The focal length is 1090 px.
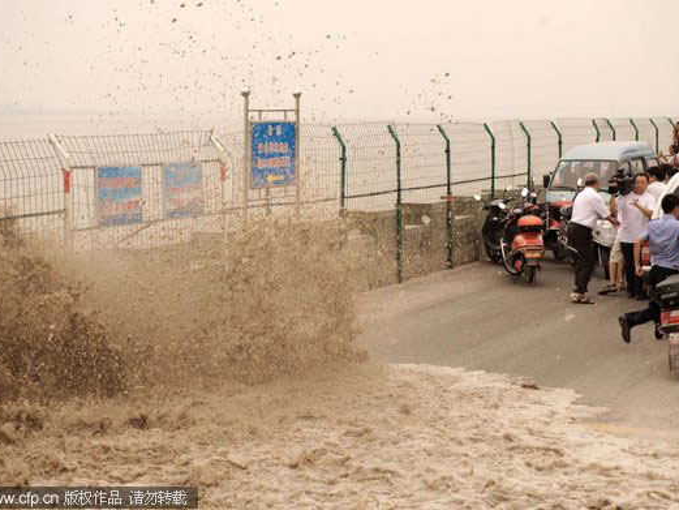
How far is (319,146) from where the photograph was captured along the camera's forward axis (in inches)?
660

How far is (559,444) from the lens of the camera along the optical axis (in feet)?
27.5

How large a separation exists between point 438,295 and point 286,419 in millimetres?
7472

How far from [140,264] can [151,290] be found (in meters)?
1.26

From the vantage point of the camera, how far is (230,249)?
11569 mm

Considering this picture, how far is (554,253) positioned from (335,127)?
16.5 ft

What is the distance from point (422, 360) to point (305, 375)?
5.65 ft

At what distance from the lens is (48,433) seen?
825 centimetres

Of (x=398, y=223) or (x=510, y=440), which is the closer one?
(x=510, y=440)

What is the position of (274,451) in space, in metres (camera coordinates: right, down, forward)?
(-0.48, 1.45, 8.07)

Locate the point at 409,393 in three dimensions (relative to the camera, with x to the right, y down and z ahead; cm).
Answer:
(64, 125, 985)

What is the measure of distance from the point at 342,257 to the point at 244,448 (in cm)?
458

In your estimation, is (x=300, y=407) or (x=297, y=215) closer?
(x=300, y=407)

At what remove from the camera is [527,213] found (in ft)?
59.3

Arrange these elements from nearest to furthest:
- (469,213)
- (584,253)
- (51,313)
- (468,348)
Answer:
(51,313) → (468,348) → (584,253) → (469,213)

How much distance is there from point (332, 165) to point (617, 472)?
9787 millimetres

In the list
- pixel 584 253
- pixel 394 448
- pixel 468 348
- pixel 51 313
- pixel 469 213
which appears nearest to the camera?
pixel 394 448

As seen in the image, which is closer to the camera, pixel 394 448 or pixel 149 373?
pixel 394 448

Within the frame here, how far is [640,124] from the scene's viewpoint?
3293cm

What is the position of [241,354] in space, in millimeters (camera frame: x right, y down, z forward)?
(-937, 949, 10480)

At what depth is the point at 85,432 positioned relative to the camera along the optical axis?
27.3ft

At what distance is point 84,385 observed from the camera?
9.57m

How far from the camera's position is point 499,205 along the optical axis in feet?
60.5
